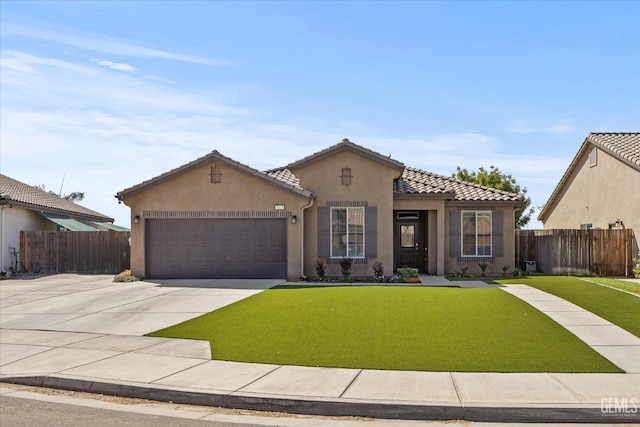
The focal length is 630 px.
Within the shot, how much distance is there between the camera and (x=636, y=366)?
9.17 metres

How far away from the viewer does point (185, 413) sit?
7625 mm

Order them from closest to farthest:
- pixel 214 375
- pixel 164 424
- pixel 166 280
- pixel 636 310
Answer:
pixel 164 424 < pixel 214 375 < pixel 636 310 < pixel 166 280

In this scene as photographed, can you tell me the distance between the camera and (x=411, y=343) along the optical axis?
1060cm

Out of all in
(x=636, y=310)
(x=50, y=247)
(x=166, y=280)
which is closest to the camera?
(x=636, y=310)

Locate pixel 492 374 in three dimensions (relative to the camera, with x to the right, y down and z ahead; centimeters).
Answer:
(240, 224, 873)

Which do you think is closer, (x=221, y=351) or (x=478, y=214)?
(x=221, y=351)

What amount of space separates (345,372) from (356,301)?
5.62 metres

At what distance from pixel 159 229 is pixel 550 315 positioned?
1475cm

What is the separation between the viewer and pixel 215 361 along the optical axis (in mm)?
9945

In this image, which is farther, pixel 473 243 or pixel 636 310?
pixel 473 243

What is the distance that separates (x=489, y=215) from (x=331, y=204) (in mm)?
6194

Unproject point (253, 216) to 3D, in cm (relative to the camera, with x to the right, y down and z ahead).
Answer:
(-238, 11, 2250)

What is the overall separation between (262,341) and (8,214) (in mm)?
20268

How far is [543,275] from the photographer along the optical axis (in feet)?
78.5

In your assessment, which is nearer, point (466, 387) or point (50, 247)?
point (466, 387)

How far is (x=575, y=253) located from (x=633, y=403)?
714 inches

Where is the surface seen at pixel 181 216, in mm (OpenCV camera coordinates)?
(-5021, 109, 22797)

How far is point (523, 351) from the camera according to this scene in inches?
392

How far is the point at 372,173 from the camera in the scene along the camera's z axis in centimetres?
2305

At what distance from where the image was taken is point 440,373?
886 cm

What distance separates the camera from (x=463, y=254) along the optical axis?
23984 millimetres

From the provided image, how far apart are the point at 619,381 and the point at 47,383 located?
795 cm
